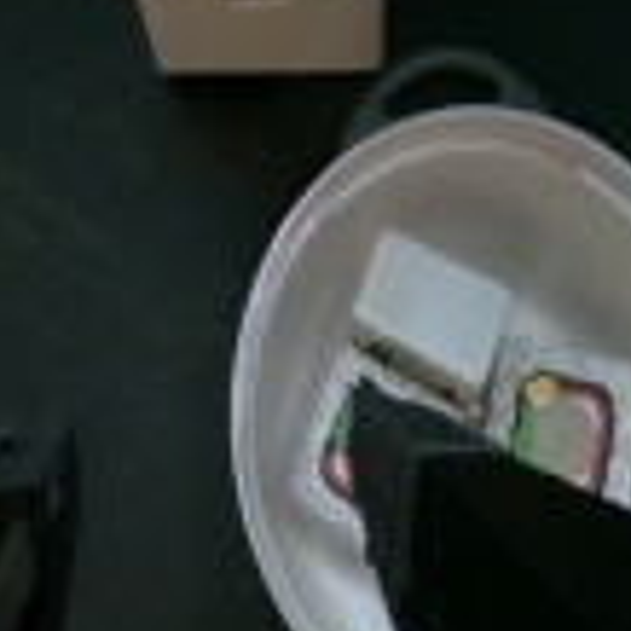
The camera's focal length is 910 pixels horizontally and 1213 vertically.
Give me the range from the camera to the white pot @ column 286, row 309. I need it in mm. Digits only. 290
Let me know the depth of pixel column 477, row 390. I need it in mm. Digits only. 294
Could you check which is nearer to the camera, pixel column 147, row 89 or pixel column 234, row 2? pixel column 234, row 2
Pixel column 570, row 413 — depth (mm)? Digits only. 300
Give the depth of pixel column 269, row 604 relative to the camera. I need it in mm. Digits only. 311
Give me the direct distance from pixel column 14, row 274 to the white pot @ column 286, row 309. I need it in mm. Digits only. 118
